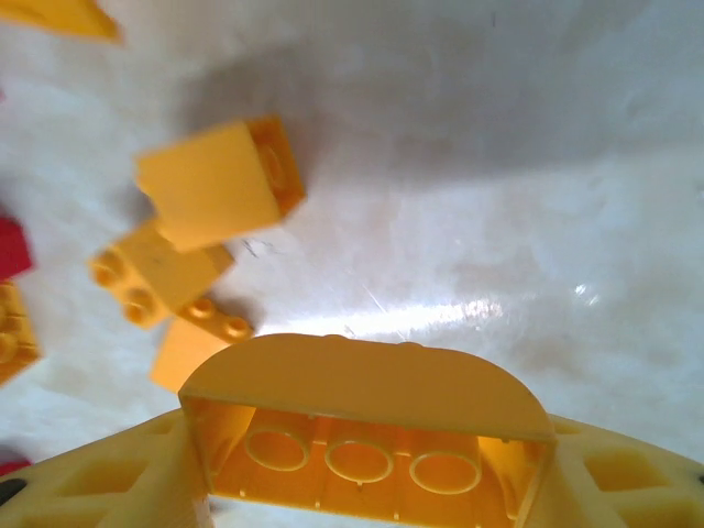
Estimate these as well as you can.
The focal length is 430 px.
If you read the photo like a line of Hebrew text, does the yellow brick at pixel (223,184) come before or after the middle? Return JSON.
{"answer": "after"}

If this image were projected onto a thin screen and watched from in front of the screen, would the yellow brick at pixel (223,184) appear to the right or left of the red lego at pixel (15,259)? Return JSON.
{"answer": "right"}

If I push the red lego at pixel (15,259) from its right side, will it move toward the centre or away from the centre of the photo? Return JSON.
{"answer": "away from the centre"}

